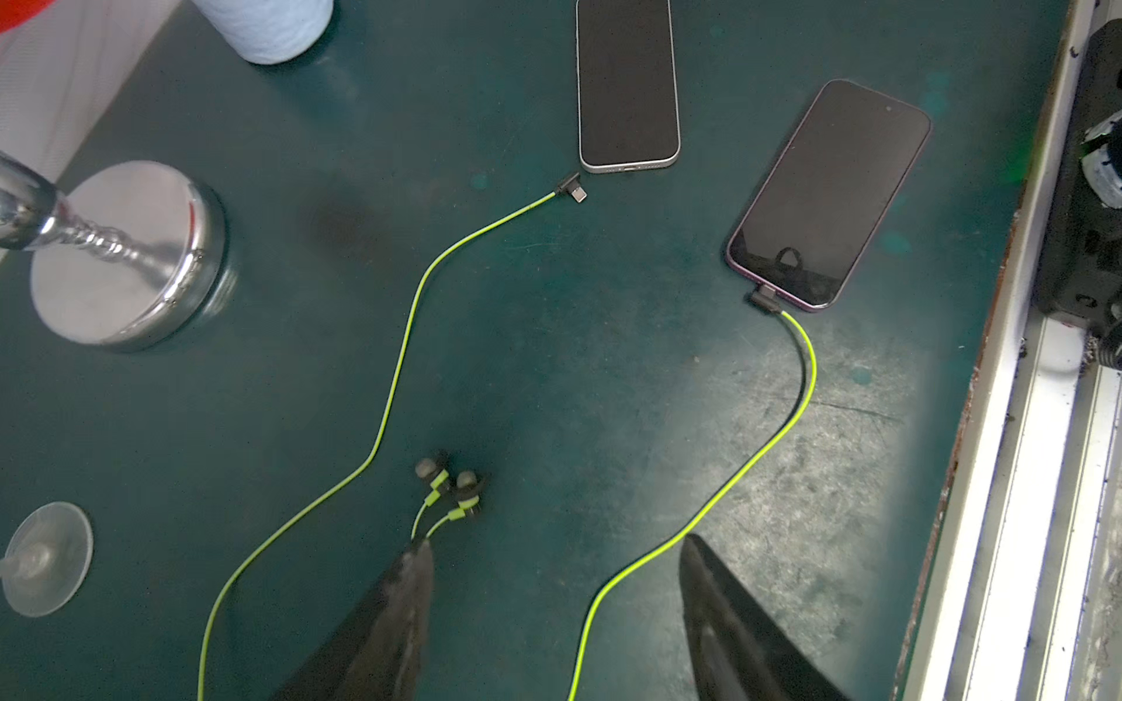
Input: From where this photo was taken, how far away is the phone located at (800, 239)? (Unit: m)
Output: ~0.251 meters
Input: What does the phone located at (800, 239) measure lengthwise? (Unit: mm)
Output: ~151 millimeters
